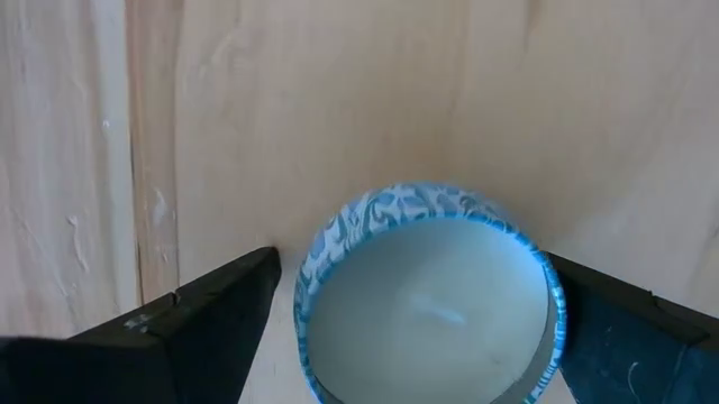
Prompt: I'm wondering how far the candle at 433,309 is from the spot at 260,55. In inches, please. Number only.
Response: 3.1

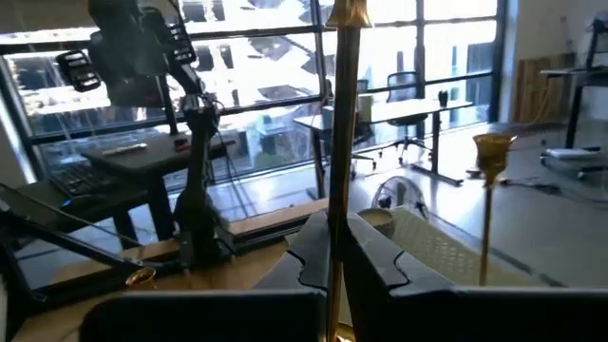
Prompt: I'm wondering how far the spot at 411,151 is from the spot at 22,158. In inches, please. Number only.
Response: 166.9

